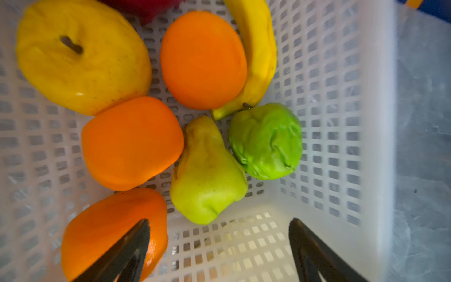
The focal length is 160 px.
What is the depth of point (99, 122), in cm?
10.3
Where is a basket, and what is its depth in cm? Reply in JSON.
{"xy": [334, 79], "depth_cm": 12.7}
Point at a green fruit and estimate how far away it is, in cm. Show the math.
Position in the image: (265, 135)
Edges: (257, 107), (277, 178)
Size in pixels = sqrt((277 - 257)^2 + (178 - 107)^2) = 74 px
Real size ≈ 6.0 cm
Distance = focal length * real size / size in pixels = 160 * 6.0 / 74 = 13.0 cm
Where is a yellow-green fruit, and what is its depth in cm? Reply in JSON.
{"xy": [83, 60], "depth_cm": 9.7}
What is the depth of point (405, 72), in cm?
25.0
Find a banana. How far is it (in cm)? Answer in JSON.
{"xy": [251, 14], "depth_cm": 15.0}
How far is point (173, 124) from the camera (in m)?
0.121
